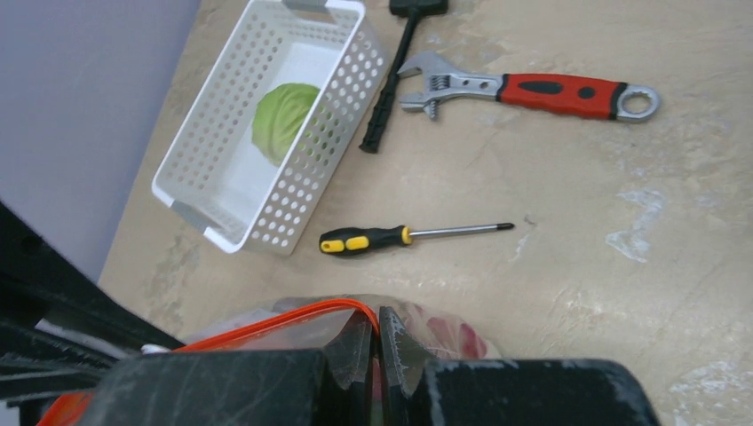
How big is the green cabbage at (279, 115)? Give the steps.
Physical size ≈ 8.5 cm
Edge pixels: (260, 151), (296, 84)
Apparent size = √((296 - 260)² + (151 - 84)²) = 76 px
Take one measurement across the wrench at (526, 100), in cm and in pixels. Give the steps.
Physical size ≈ 21.0 cm
Edge pixels: (424, 84), (643, 120)
Apparent size = √((643 - 424)² + (120 - 84)²) = 222 px
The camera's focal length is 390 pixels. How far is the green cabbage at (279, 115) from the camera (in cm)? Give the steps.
Depth = focal length × physical size / apparent size = 390 × 8.5 / 76 = 43.6 cm
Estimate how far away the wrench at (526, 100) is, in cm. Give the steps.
Depth = focal length × physical size / apparent size = 390 × 21.0 / 222 = 36.9 cm
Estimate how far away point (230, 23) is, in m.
0.68
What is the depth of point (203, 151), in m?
0.53
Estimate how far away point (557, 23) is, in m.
0.38
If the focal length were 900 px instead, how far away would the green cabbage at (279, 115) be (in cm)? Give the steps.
Depth = focal length × physical size / apparent size = 900 × 8.5 / 76 = 100.7 cm
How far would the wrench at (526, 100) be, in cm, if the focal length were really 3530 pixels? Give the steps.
Depth = focal length × physical size / apparent size = 3530 × 21.0 / 222 = 333.9 cm
